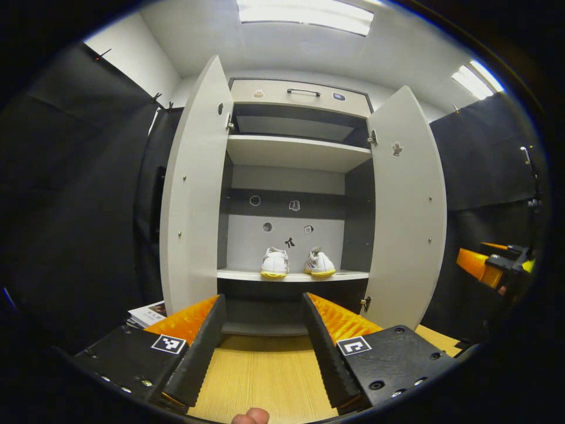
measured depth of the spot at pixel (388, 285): 39.1 centimetres
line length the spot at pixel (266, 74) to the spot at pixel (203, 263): 204.6 centimetres
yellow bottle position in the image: not in view
